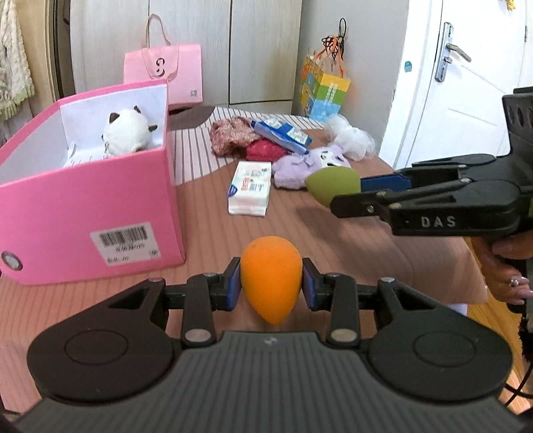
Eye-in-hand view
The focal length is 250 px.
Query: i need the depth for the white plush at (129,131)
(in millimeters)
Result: 295 millimeters
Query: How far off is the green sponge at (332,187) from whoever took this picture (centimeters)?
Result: 20.3 centimeters
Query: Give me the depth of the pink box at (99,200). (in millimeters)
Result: 135 millimeters
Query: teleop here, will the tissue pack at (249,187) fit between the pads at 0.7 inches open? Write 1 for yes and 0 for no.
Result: 0
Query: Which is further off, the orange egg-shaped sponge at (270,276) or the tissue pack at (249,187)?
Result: the tissue pack
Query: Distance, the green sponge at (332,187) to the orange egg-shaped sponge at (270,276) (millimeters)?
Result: 108 millimeters
